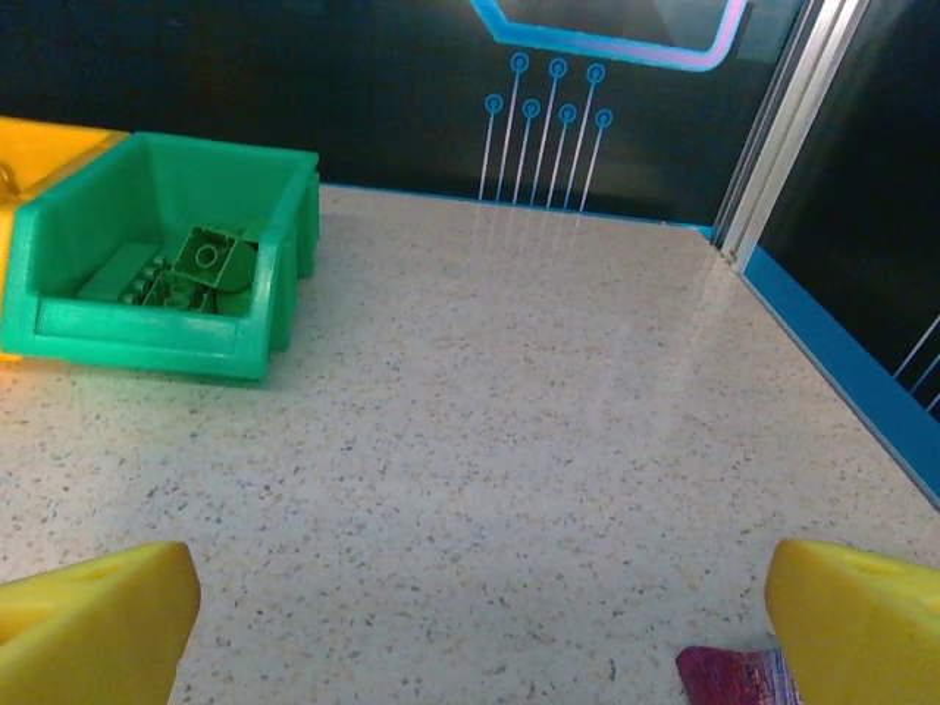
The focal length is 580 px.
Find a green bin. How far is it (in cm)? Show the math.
Location: (125, 213)
Endpoints: (14, 235), (312, 272)
Span in the image = √((312 − 14)² + (272 − 235)²) = 300 px
Physical span ≈ 17.4 cm
Depth = focal length × physical span / span in the image = 580 × 17.4 / 300 = 33.6 cm
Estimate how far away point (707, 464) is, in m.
0.311
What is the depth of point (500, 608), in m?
0.227
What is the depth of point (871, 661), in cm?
7.1
